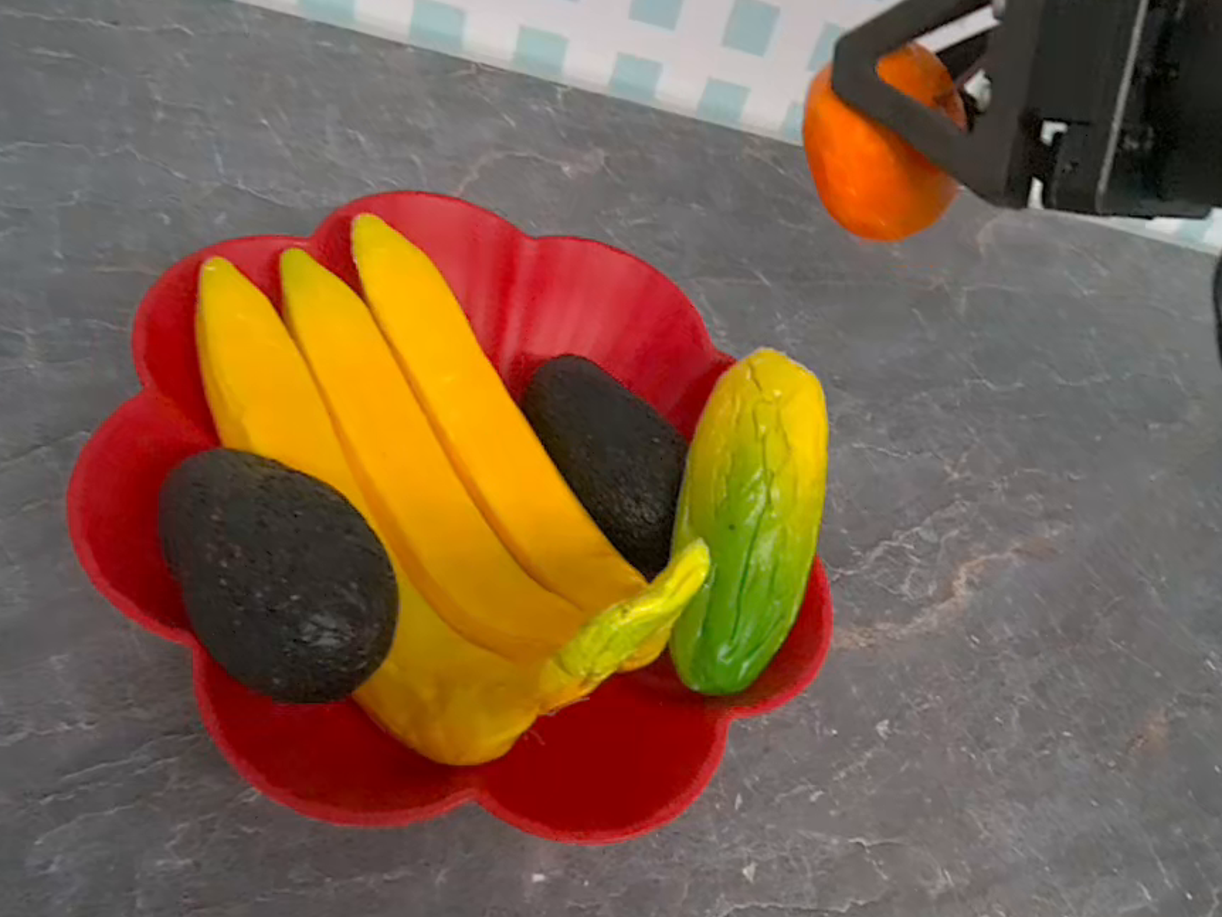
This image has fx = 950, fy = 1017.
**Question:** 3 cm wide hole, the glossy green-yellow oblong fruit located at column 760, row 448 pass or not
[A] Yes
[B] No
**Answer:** B

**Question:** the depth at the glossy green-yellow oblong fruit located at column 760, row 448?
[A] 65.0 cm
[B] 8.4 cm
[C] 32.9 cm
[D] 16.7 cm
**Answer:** C

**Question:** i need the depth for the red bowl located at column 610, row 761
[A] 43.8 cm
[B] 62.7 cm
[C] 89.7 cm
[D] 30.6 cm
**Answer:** D

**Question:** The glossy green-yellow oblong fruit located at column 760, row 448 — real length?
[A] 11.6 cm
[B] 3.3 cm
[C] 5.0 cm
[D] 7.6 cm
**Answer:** A

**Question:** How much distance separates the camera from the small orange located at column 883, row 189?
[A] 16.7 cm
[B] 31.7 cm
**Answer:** B

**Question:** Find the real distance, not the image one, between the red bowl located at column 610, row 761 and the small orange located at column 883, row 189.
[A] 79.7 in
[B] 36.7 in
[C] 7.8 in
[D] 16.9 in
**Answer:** C

